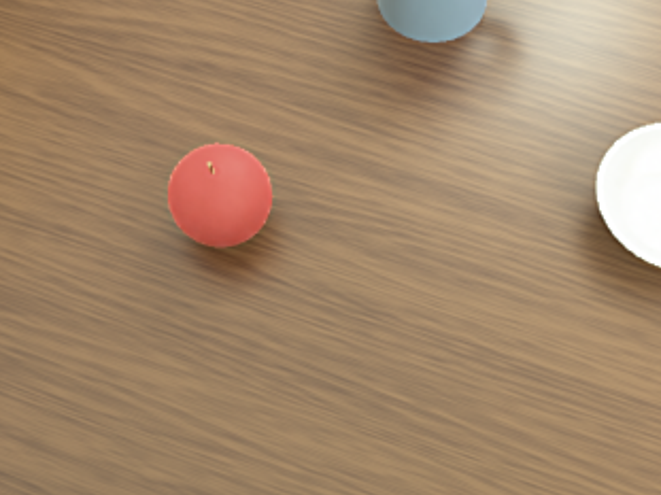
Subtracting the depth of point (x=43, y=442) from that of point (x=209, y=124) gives 9.2 cm.
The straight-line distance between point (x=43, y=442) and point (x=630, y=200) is 41.3 cm.
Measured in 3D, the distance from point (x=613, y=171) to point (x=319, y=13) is 25.0 cm.
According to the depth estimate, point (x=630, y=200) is 57.9 cm from the camera.
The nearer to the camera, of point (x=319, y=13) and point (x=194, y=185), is point (x=194, y=185).
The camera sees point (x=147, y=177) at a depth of 60.7 cm.
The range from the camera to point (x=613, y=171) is 57.3 cm.
